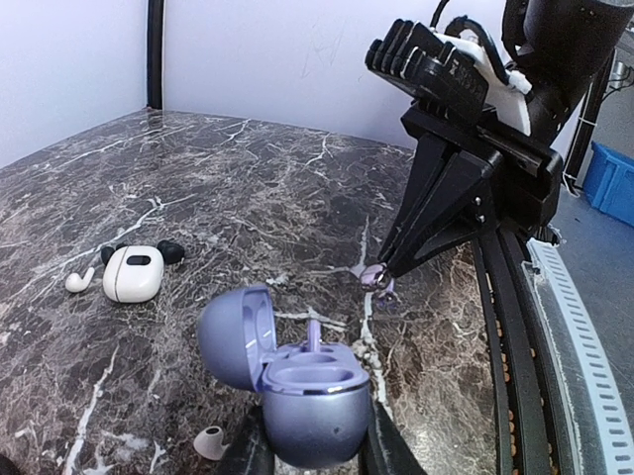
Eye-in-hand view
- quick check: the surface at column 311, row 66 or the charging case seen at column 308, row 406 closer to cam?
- the charging case seen at column 308, row 406
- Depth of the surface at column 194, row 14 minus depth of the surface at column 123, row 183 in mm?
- Roughly 274mm farther from the camera.
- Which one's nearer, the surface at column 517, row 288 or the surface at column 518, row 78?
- I'd say the surface at column 518, row 78.
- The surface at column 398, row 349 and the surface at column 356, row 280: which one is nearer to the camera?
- The surface at column 398, row 349 sits closer.
